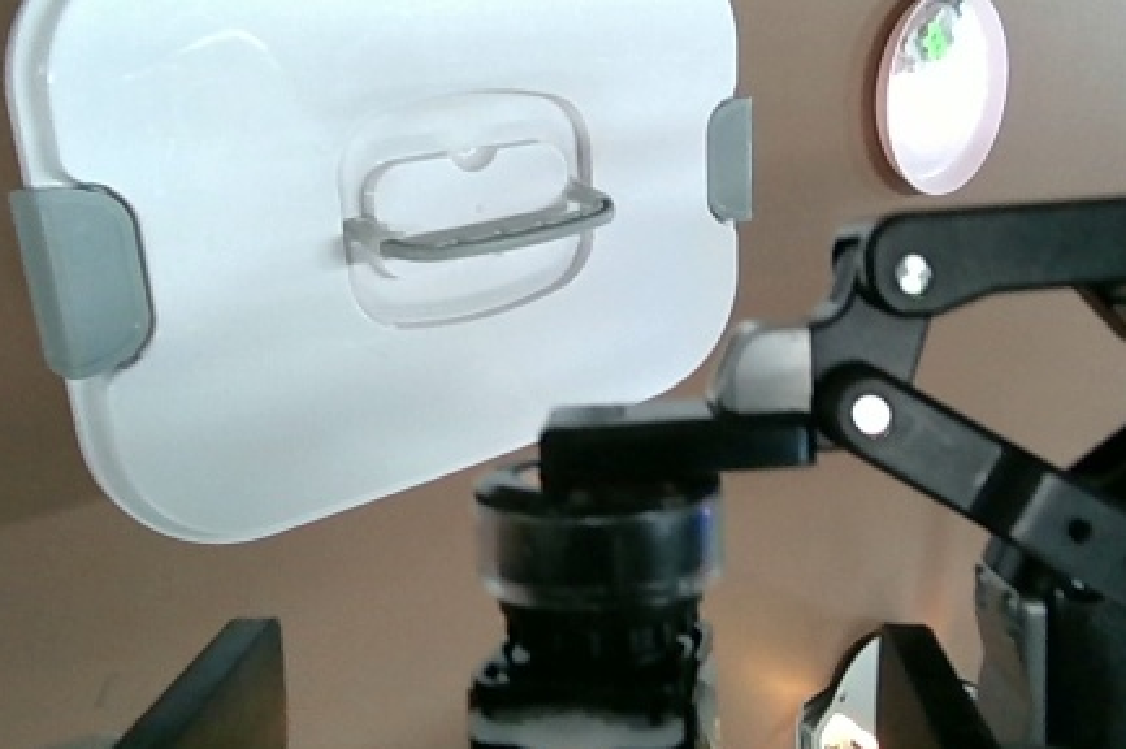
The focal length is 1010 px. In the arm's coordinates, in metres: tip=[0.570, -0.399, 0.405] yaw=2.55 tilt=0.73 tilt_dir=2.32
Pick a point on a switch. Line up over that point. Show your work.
Switch: at (589, 706)
Going straight down, the gripper lands at: (579, 678)
Gap right in the image ≈ -0.004 m
Gap up in the image ≈ 0.001 m
Image right, in the arm's axes = (cos(yaw), sin(yaw)) = (cos(2.55), sin(2.55)) = (-0.830, 0.558)
Image up, in the arm's axes = (-sin(yaw), cos(yaw)) = (-0.558, -0.830)
Move = gap right * image right + gap up * image up = -0.004 * (-0.830, 0.558) + 0.001 * (-0.558, -0.830) = (0.003, -0.003) m
New position = tip + move = (0.570, -0.399) + (0.003, -0.003) = (0.573, -0.402) m
Distance to move = sqrt(0.003^2 + (-0.003)^2) = 0.004 m
Lined up before moving (within 0.02 m)? 0.004 < 0.02, so yes
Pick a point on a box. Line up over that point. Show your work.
Box: at (326, 81)
Going straight down, the gripper lands at: (579, 678)
Gap right in the image ≈ 0.076 m (measured in the arm's xy plane; from this camera angle, the point appears left of the landing spot)
Gap up in the image ≈ 0.090 m
Image right, in the arm's axes = (cos(yaw), sin(yaw)) = (cos(2.55), sin(2.55)) = (-0.830, 0.558)
Image up, in the arm's axes = (-sin(yaw), cos(yaw)) = (-0.558, -0.830)
Move = gap right * image right + gap up * image up = 0.076 * (-0.830, 0.558) + 0.090 * (-0.558, -0.830) = (-0.113, -0.032) m
New position = tip + move = (0.570, -0.399) + (-0.113, -0.032) = (0.457, -0.431) m
Distance to move = sqrt((-0.113)^2 + (-0.032)^2) = 0.117 m
Lined up before moving (within 0.02 m)? 0.117 >= 0.02, so no
